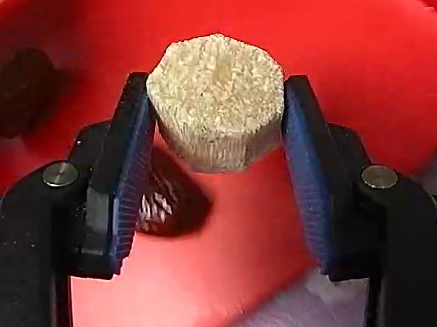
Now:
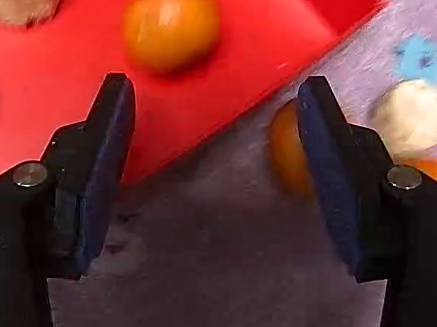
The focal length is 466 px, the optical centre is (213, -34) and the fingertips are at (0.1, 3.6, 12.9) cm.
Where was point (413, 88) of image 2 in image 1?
out of view
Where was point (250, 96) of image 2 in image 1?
[434, 143]
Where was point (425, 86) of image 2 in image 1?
out of view
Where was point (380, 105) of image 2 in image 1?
out of view
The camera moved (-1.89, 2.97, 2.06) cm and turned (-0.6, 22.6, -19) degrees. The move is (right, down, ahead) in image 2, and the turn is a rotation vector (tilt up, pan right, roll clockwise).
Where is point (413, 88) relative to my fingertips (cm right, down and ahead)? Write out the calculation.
Match in image 1: out of view, so can't triangulate
Depth ≈ 15.8 cm
Right of the camera ≈ 7.5 cm
Down from the camera ≈ 4.5 cm
From the fingertips = (right, down, depth) - fingertips = (7.5, 4.5, 15.8) - (0.1, 3.6, 12.9) = (7.4, 0.9, 2.9) cm
Between the fingers? no
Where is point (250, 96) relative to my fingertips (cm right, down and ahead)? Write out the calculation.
Match in image 1: (434, 143)
Lens distortion: too large to triangulate
Depth ≈ 16.0 cm
Right of the camera = (x - centre x) × depth / focal length = (250 - 213) × 16.0 / 466 = 1.3 cm
Down from the camera = (y - centre y) × depth / focal length = (96 - (-34)) × 16.0 / 466 = 4.5 cm
From the fingertips = (right, down, depth) - fingertips = (1.3, 4.5, 16.0) - (0.1, 3.6, 12.9) = (1.2, 0.9, 3.1) cm
Between the fingers? no
